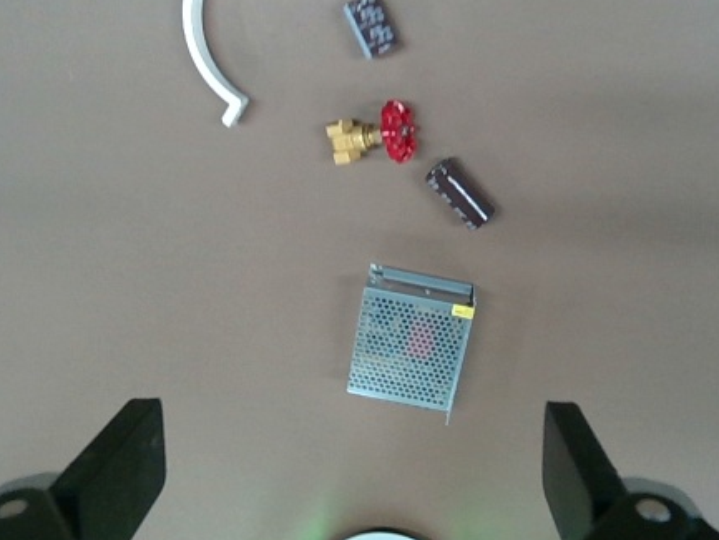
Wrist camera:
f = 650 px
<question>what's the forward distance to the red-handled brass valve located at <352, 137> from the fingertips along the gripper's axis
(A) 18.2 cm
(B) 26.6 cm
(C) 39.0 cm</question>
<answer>(C) 39.0 cm</answer>
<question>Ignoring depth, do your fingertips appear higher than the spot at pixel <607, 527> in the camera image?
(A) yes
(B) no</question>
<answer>(A) yes</answer>
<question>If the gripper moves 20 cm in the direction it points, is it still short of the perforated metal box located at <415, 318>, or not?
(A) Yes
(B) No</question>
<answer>(A) Yes</answer>
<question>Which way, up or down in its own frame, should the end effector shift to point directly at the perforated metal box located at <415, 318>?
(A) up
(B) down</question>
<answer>(B) down</answer>
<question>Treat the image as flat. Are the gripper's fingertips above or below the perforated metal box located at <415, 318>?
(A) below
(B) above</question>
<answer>(A) below</answer>
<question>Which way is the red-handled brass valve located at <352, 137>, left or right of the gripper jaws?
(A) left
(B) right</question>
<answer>(A) left</answer>
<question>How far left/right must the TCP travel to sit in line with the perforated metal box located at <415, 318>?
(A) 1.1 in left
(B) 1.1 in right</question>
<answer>(B) 1.1 in right</answer>
